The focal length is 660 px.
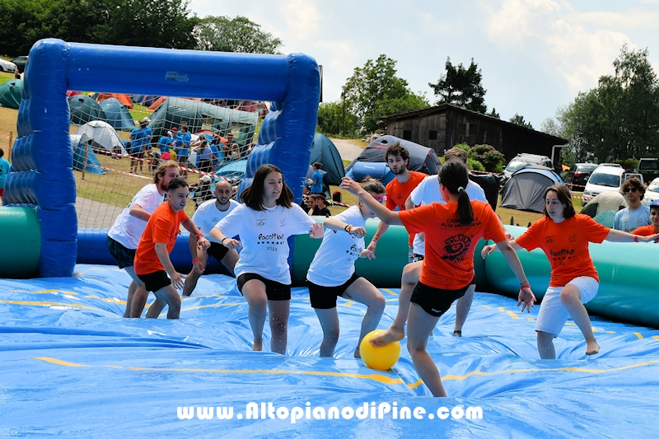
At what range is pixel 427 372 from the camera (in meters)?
3.89

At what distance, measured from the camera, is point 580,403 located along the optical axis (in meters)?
3.49

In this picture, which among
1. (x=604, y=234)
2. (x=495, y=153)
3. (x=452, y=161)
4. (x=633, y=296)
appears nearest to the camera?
(x=452, y=161)

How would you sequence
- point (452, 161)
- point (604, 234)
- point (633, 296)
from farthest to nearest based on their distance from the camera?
1. point (633, 296)
2. point (604, 234)
3. point (452, 161)

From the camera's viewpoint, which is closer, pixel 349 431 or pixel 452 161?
pixel 349 431

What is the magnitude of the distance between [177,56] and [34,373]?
493cm

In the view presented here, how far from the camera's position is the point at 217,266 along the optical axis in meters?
8.66

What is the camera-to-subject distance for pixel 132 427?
2836 millimetres

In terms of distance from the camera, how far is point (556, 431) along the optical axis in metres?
3.03

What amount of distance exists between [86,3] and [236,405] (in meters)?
52.4

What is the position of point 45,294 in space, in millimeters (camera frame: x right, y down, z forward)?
(-2853, 754, 6648)

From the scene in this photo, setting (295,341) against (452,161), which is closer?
(452,161)

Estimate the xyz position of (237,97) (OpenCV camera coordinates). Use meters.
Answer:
(-1.08, -1.43, 7.78)

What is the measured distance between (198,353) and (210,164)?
23.1 ft

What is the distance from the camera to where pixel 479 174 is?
23844mm

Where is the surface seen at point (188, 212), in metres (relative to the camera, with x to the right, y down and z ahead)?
(-2.78, -0.15, 12.99)

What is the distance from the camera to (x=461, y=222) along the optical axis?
3.94m

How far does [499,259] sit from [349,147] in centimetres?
3169

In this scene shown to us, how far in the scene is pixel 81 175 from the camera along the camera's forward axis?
37.8 ft

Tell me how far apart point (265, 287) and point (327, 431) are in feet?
6.42

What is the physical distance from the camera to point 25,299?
632cm

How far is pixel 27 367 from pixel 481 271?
6003mm

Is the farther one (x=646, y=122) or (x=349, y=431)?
(x=646, y=122)
